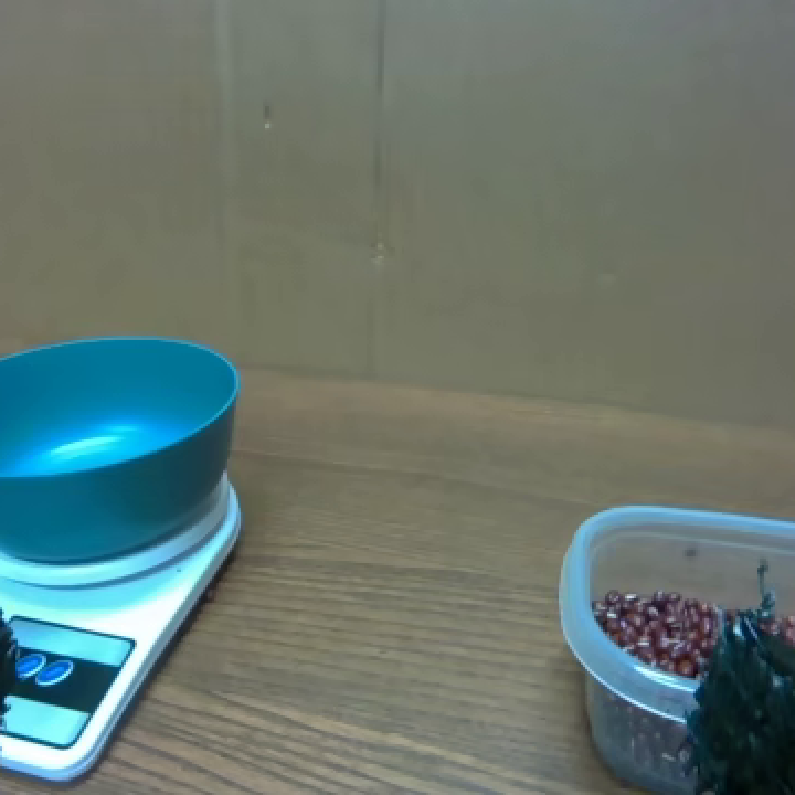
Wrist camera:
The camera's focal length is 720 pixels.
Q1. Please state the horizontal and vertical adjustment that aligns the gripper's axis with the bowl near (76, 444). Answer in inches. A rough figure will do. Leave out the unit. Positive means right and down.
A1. [-7, 6]

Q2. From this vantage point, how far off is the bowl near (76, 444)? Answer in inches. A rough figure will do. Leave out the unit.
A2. 18

